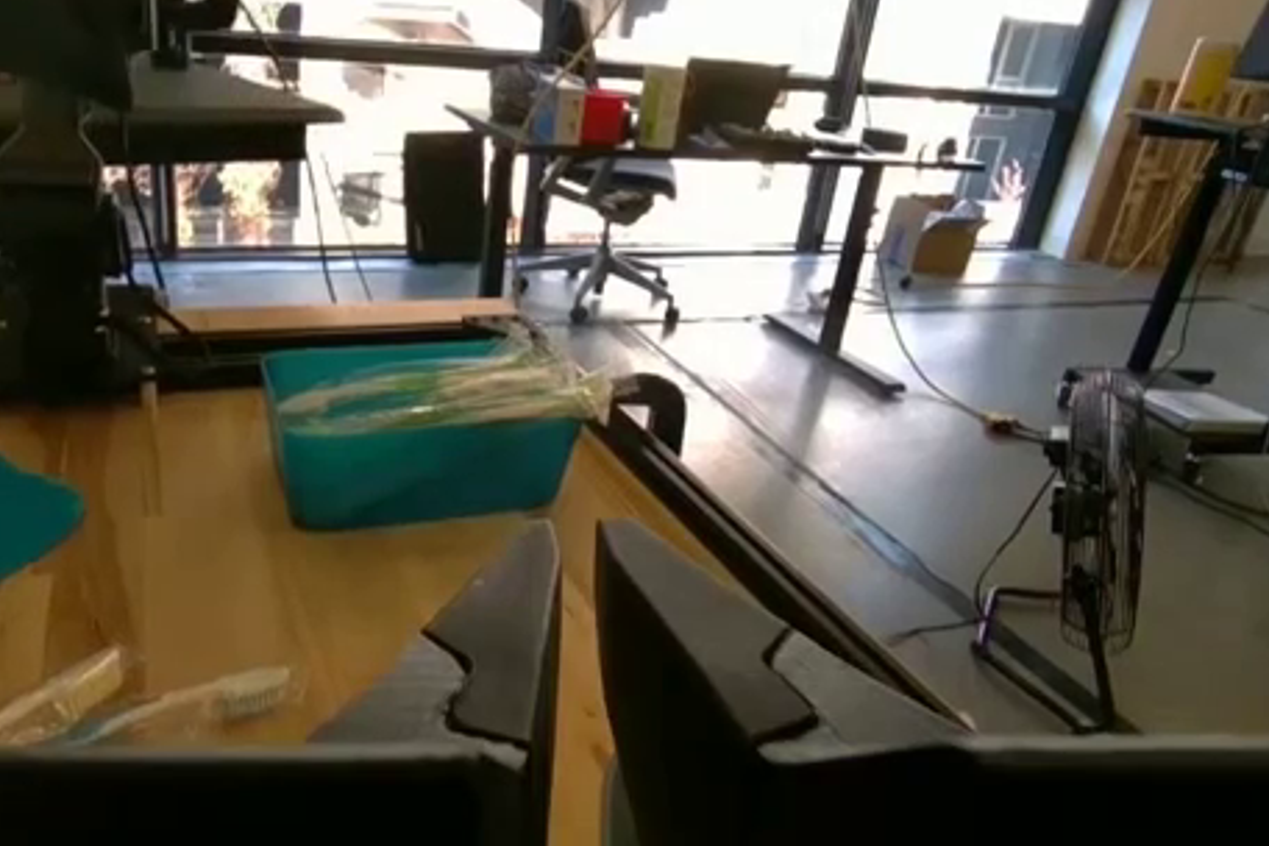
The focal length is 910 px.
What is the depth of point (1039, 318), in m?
3.976
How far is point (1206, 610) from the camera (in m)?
2.041
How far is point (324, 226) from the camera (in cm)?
368.7
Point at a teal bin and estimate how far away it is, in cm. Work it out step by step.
Pixel: (402, 477)
Edges: (276, 443), (578, 423)
Size in pixels = √((578 − 276)² + (443 − 423)²) = 303 px
True size ≈ 17.7 cm
Depth = focal length × true size / size in pixels = 910 × 17.7 / 303 = 53.2 cm
